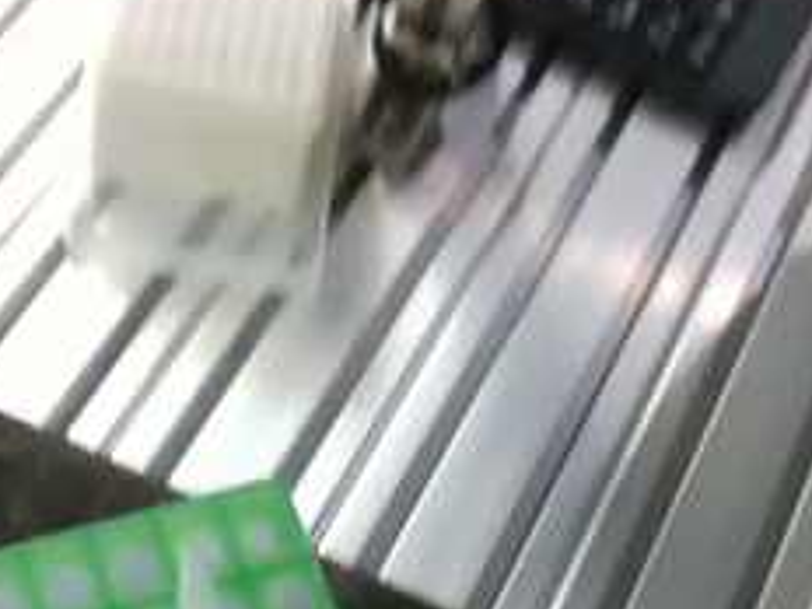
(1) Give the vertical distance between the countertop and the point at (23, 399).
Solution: ~0.0 centimeters
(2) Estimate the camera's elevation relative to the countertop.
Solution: ~47.6 centimeters
